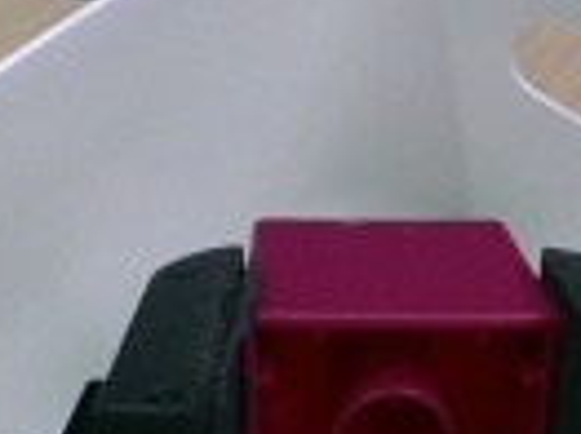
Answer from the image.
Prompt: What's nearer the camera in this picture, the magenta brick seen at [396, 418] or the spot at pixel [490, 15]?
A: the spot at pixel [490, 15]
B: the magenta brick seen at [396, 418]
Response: B

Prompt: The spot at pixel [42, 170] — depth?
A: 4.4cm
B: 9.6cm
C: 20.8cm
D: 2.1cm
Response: C

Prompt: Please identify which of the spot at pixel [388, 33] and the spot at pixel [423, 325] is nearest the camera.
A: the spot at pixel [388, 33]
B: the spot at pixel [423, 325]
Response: B

